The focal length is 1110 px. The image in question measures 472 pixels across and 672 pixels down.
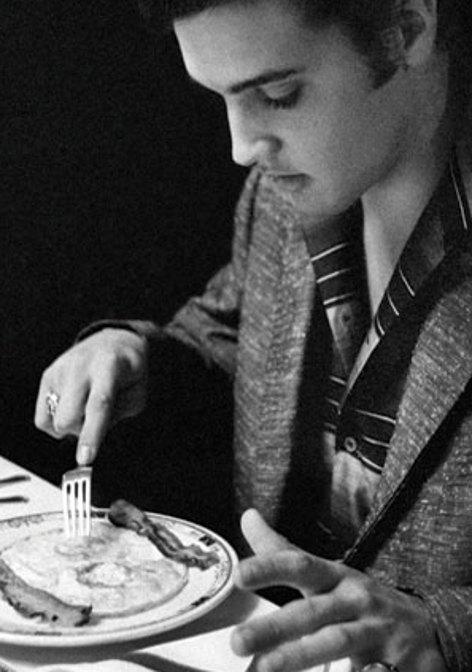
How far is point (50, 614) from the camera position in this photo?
1039 millimetres

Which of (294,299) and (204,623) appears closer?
(204,623)

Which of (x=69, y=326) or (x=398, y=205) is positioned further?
(x=69, y=326)

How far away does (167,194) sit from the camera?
1704 mm

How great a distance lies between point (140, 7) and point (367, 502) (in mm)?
698

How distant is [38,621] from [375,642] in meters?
0.32

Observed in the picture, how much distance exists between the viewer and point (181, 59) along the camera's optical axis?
155 cm

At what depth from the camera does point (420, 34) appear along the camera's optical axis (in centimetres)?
130

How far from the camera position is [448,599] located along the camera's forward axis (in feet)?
3.32

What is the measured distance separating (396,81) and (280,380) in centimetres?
46

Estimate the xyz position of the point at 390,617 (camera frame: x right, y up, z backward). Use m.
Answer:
(0.13, -0.24, -0.94)

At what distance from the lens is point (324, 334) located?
154cm

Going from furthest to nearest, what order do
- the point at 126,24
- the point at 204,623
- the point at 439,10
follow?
the point at 126,24, the point at 439,10, the point at 204,623

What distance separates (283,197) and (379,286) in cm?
25

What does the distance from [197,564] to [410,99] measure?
0.61 meters

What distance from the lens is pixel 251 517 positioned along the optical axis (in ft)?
3.18

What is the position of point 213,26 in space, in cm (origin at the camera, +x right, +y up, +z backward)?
(-3, 36, -128)

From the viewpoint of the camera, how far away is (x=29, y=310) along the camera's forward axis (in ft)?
5.78

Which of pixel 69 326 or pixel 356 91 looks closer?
pixel 356 91

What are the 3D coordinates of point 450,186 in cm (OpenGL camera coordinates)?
(26, 18, -135)

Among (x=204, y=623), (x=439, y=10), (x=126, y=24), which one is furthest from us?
(x=126, y=24)

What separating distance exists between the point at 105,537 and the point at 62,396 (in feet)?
0.94

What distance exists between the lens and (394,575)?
1335 mm
